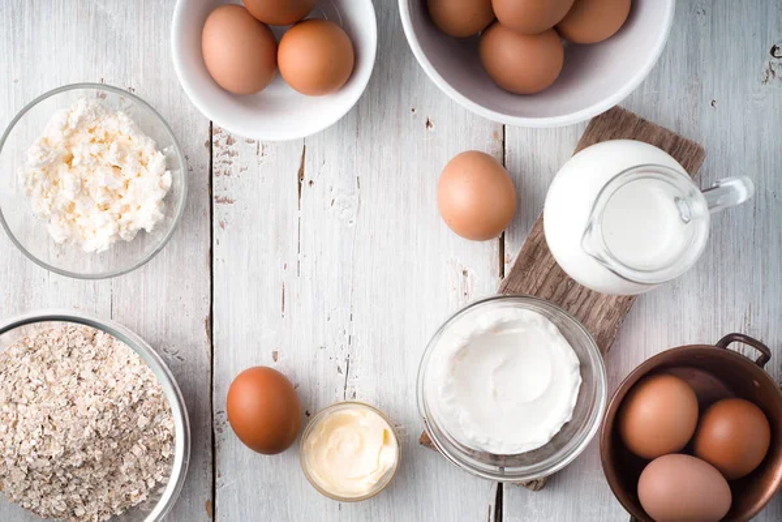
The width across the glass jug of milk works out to 12 centimetres.
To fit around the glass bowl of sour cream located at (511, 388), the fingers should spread 12 centimetres.
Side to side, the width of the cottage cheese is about 10 centimetres.
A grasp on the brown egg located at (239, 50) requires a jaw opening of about 5 centimetres.
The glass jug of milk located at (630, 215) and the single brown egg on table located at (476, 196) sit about 10 centimetres from each other.
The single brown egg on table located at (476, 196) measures 5 centimetres across.
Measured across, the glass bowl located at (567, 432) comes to 12 centimetres.
